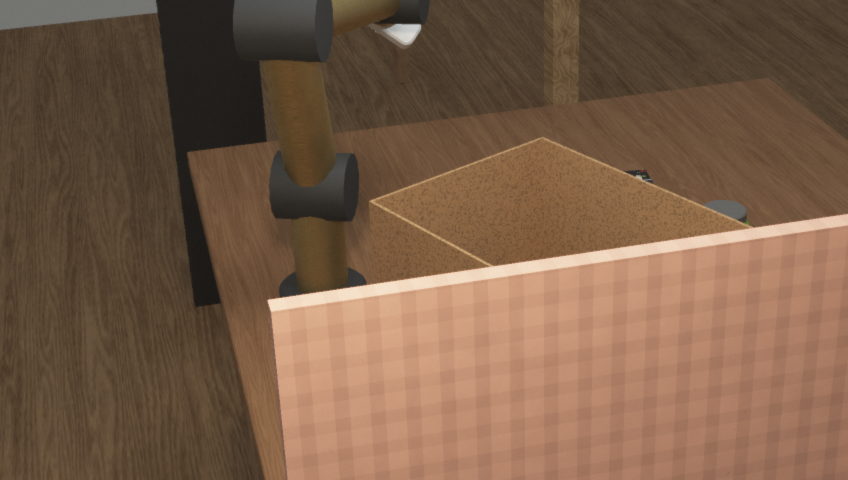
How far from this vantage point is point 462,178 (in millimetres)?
1979

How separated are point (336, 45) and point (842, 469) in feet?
14.968

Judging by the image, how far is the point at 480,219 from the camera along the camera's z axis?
202.8cm

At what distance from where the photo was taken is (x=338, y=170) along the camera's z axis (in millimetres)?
1968

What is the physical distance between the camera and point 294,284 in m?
2.088

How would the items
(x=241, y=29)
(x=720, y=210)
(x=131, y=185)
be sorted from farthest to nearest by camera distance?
(x=131, y=185) → (x=720, y=210) → (x=241, y=29)

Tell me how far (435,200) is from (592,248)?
0.783ft

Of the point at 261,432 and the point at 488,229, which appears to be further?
the point at 488,229

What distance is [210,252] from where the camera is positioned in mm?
2278

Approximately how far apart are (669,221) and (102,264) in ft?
8.713

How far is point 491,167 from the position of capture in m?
2.006

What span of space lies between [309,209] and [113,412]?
1.747m

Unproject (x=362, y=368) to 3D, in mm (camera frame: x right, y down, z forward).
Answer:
(-52, 108, 1242)

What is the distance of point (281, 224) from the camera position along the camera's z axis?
233.7 cm

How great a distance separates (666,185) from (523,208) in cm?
42.4

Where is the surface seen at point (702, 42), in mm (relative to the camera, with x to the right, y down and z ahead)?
(1070, -758, 5683)

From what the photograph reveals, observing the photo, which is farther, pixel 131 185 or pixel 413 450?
pixel 131 185

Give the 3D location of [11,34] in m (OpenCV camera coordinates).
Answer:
(-1.695, -0.844, 6.079)

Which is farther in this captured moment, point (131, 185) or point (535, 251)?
point (131, 185)

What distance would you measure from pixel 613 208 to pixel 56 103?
3779 mm

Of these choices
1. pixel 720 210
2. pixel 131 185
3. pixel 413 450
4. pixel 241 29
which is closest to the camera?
pixel 413 450

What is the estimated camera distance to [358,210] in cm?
237.1

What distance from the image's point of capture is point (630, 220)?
1.956m
